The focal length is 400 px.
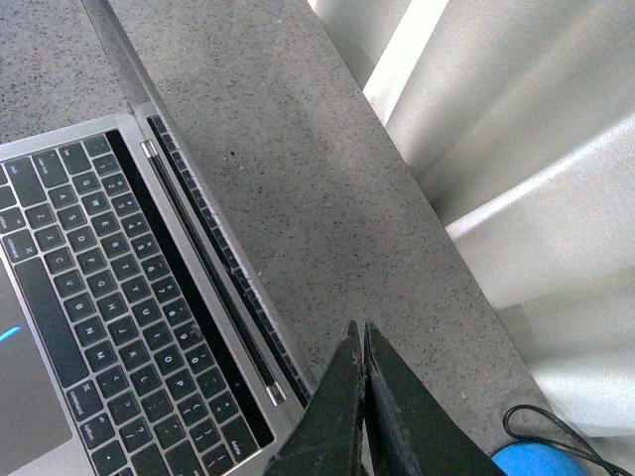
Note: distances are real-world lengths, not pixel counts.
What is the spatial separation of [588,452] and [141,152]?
45.4 cm

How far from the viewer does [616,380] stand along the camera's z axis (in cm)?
29.5

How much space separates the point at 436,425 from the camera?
65 millimetres

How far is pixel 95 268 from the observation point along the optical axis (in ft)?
0.95

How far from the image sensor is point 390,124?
0.41 meters

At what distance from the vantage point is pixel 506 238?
33.1cm

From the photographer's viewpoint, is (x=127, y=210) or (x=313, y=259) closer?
(x=127, y=210)

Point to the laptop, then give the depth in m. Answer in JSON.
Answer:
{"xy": [100, 279], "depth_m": 0.287}

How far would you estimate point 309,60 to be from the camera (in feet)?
1.40

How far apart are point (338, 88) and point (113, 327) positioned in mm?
318

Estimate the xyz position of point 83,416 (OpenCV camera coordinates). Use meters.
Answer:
(-0.152, 0.113, 0.254)

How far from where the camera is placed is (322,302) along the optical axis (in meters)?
0.34

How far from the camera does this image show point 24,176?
29.9 centimetres

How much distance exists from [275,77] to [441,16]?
0.18 metres

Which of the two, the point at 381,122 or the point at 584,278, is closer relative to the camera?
the point at 584,278

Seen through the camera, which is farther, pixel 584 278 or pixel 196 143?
pixel 196 143

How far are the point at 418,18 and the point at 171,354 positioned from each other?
1.060 feet

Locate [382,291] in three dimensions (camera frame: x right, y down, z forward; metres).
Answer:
(0.058, 0.043, 0.356)
